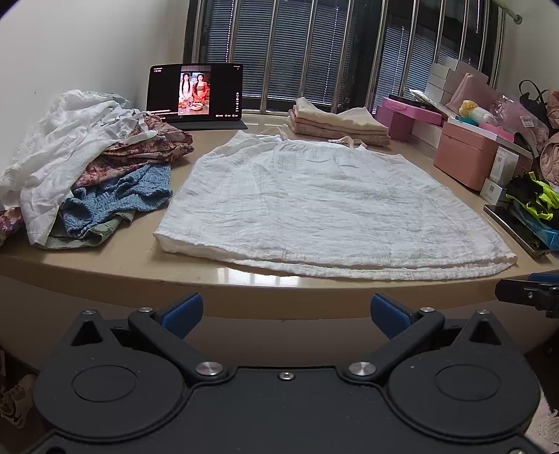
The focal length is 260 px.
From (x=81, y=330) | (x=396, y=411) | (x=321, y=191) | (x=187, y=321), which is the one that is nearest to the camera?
(x=396, y=411)

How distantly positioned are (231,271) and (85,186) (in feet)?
0.75

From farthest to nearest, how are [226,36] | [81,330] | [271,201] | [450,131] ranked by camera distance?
[226,36] → [450,131] → [271,201] → [81,330]

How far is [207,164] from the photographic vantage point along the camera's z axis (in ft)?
1.18

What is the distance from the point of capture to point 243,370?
0.06 m

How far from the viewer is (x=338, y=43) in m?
0.77

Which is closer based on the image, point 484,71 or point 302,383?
point 302,383

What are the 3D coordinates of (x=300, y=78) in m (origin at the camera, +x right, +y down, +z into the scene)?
(0.050, -0.529, 0.799)

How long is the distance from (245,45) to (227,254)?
861mm

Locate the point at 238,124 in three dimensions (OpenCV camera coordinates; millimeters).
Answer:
(-132, -287, 663)

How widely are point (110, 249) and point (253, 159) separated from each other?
0.27 m

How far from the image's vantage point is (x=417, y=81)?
2.690 ft

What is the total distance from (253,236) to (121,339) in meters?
0.17

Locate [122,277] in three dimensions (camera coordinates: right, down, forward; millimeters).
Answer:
(-136, 40, 182)

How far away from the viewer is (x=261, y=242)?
23.3 cm

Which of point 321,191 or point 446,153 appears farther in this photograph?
point 446,153

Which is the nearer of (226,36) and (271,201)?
(271,201)

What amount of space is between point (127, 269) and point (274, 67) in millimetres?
863

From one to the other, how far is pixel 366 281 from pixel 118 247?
0.23 meters

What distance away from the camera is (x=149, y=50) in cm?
59.1

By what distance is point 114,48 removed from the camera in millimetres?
410

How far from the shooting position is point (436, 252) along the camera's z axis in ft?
0.84

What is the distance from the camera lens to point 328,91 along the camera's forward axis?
2.917ft
